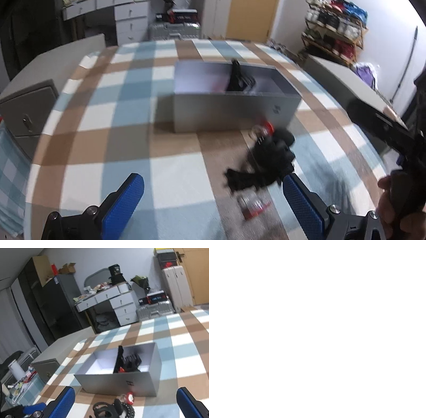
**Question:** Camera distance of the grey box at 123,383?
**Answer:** 20.4 centimeters

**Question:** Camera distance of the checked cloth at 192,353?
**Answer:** 23.6 centimeters

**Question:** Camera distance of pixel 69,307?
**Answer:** 210.5 centimeters

